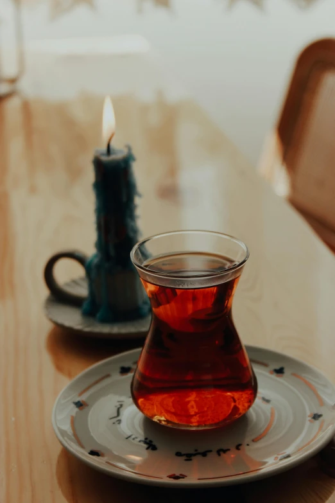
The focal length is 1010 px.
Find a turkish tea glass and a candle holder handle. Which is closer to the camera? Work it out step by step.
Turkish tea glass: at (192, 331), depth ≈ 48.8 cm
Candle holder handle: at (54, 283), depth ≈ 62.7 cm
Compare the depths: 48.8 < 62.7
Closer: turkish tea glass
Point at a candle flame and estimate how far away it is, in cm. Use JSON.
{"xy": [108, 121], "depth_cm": 58.7}
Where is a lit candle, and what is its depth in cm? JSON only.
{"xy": [115, 234], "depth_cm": 60.3}
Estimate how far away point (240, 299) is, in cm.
64.1
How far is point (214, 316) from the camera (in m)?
0.490
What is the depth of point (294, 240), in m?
0.732
